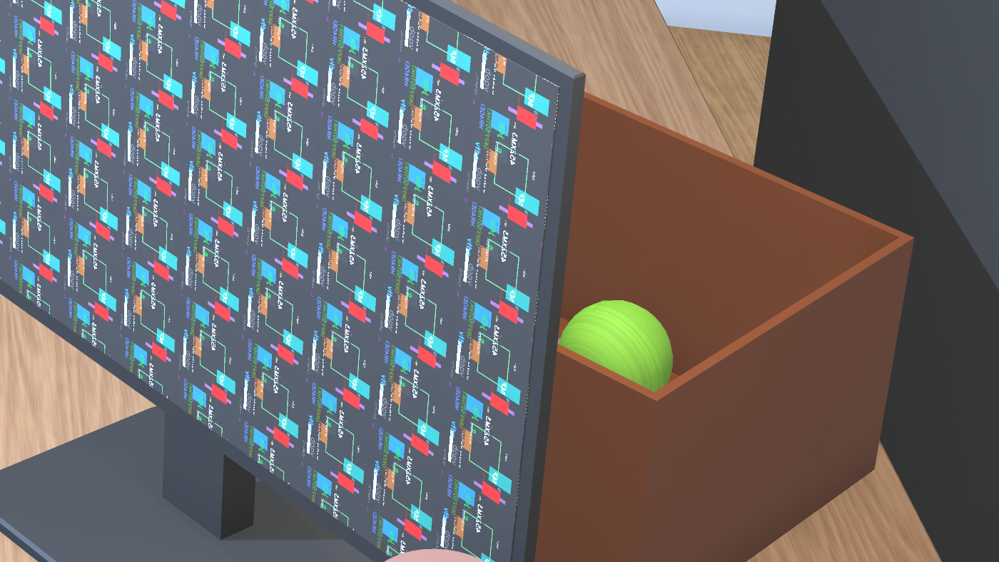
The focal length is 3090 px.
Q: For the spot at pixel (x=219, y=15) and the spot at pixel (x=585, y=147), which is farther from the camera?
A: spot at pixel (x=585, y=147)
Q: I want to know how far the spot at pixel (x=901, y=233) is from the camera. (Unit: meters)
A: 1.87
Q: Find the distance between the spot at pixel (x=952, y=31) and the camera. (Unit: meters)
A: 2.53
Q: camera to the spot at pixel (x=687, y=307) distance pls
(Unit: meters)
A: 2.00
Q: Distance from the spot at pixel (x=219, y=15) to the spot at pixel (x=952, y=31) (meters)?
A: 1.04
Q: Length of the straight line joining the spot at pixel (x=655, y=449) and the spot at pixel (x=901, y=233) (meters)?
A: 0.26
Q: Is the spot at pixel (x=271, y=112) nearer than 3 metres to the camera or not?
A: yes
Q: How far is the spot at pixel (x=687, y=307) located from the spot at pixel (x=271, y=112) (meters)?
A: 0.45
